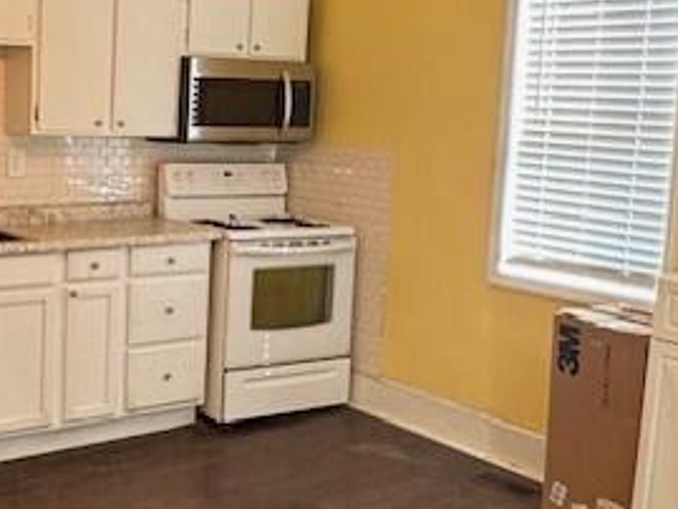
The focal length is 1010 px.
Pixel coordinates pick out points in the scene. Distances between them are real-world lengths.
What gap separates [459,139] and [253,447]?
1.64m

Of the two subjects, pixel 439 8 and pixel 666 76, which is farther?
pixel 439 8

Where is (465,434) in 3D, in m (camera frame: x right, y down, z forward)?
(0.54, 0.80, 4.67)

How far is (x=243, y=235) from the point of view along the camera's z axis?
4620 mm

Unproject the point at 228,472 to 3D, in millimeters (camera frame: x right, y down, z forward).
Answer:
(-463, 898, 4186)

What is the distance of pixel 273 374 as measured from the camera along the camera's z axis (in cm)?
479

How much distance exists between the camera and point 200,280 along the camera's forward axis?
14.9ft

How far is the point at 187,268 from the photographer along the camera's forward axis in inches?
177

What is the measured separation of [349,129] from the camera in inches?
202

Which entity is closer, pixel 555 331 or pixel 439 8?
pixel 555 331

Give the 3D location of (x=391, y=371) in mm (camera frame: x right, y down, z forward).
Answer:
(238, 562, 5007)

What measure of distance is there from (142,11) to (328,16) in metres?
1.11

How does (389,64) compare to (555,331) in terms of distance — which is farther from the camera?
(389,64)

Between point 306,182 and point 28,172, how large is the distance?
4.97ft

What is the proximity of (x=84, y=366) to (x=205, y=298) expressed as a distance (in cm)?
68

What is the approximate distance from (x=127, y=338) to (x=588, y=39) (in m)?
2.24

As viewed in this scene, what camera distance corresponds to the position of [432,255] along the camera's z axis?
4769mm

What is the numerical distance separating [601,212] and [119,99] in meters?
2.07

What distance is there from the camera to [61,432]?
422 cm

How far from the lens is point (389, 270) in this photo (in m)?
4.97

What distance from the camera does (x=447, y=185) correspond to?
4684 mm
